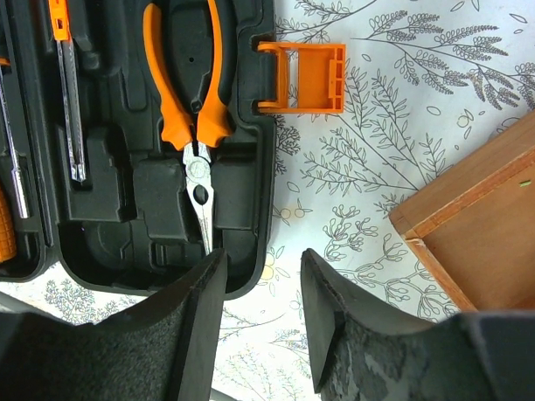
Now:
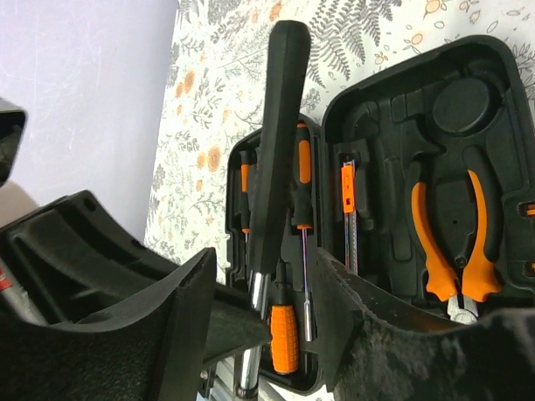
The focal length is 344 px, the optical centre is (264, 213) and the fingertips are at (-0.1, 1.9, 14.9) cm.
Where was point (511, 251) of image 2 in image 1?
[242, 89]
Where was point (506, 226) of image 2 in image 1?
[239, 63]
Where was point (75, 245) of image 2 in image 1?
out of view
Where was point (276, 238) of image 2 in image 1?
out of view
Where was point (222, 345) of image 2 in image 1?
out of view
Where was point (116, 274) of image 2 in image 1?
out of view
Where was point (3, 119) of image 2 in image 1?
out of view
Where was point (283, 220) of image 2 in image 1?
out of view
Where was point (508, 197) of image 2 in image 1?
[242, 29]
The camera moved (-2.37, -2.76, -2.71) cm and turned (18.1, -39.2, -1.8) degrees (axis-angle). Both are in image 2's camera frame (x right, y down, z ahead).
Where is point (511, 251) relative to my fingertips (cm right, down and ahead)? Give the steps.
In image 1: (242, 89)
Lens distortion: small
With the camera's turn undone = (242, 89) rotated by (-18.1, 39.2, 1.8) degrees = (507, 197)
Shift in y = 197 - 251 = -54 px
Pixels from centre = 197 - 213 = -16 px
Depth = (focal length · move down - pixels from centre · move ahead) / shift = (344 · (-2.76) - (-16) · (-2.71)) / (-54) = (-949.44 - 43.36) / (-54) = -992.8 / (-54) = 18.4 cm
Right of the camera ≈ 13.5 cm
Down from the camera ≈ 2.0 cm
From the fingertips = (right, down, depth) - fingertips = (13.5, 2.0, 18.4) - (-0.1, 1.9, 14.9) = (13.6, 0.1, 3.5) cm
Would closing now pinch that exact spot? no
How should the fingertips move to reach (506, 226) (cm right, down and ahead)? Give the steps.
In image 1: (239, 63)
Lens distortion: small
With the camera's turn undone = (239, 63) rotated by (-18.1, 39.2, 1.8) degrees = (501, 170)
Shift in y = 170 - 226 = -56 px
Pixels from centre = 170 - 213 = -43 px
Depth = (focal length · move down - pixels from centre · move ahead) / shift = (344 · (-2.76) - (-43) · (-2.71)) / (-56) = (-949.44 - 116.53) / (-56) = -1065.97 / (-56) = 19.0 cm
Right of the camera ≈ 13.6 cm
Down from the camera ≈ 0.7 cm
From the fingertips = (right, down, depth) - fingertips = (13.6, 0.7, 19.0) - (-0.1, 1.9, 14.9) = (13.7, -1.2, 4.1) cm
Would closing now pinch that exact spot? no
